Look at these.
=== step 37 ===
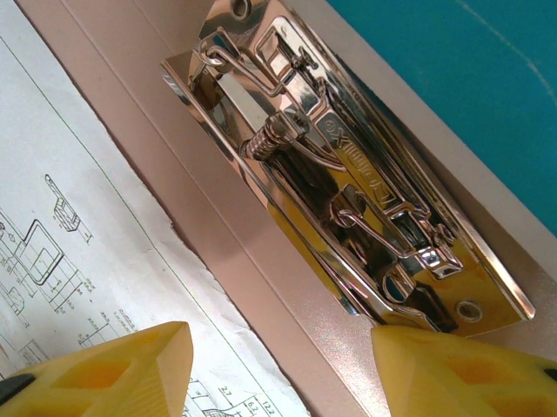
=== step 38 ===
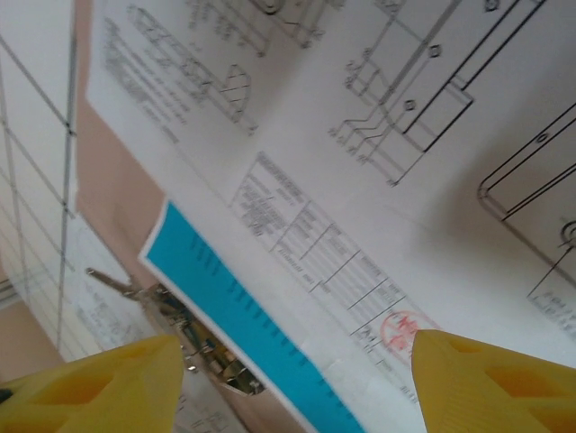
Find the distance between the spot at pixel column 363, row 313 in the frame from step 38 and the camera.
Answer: 0.137 m
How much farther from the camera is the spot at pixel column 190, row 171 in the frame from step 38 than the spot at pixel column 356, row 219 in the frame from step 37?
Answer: 0.092 m
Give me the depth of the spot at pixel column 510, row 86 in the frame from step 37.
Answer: 0.060 m
